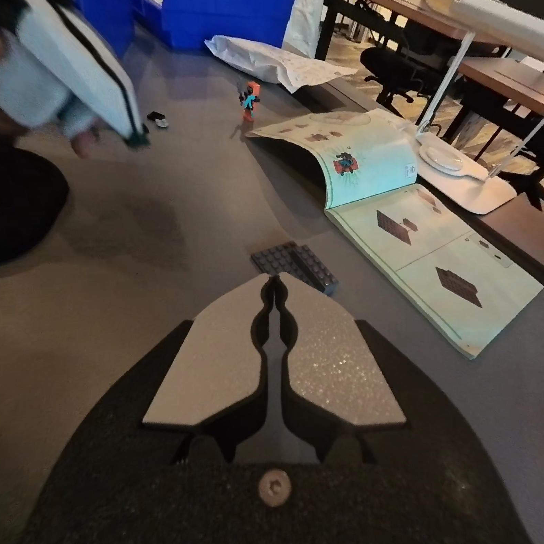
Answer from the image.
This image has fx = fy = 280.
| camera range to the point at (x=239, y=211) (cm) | 28.8 |
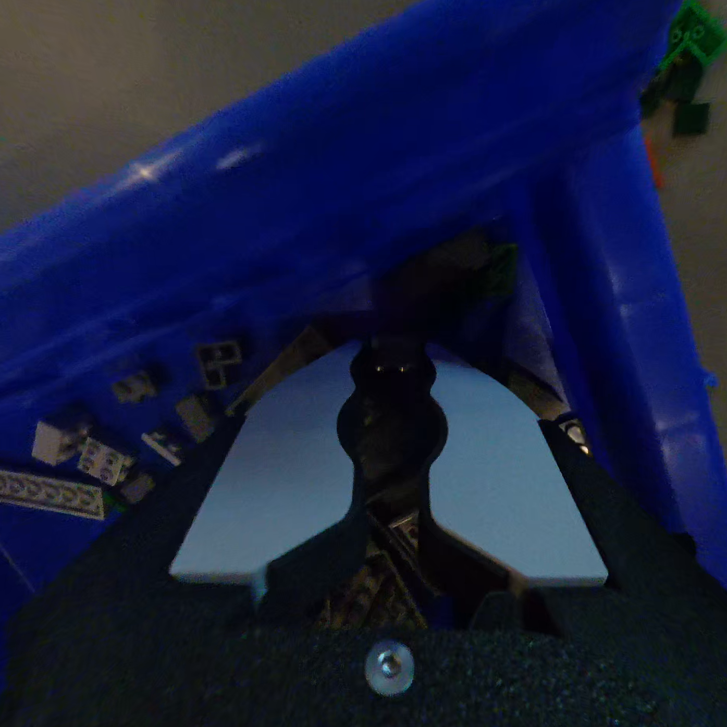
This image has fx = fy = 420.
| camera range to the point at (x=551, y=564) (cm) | 6.1 |
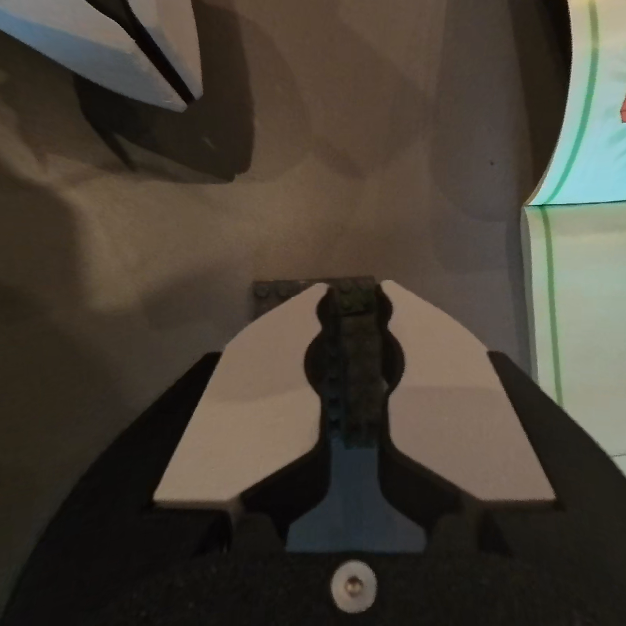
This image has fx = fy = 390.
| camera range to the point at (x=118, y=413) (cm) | 16.0 |
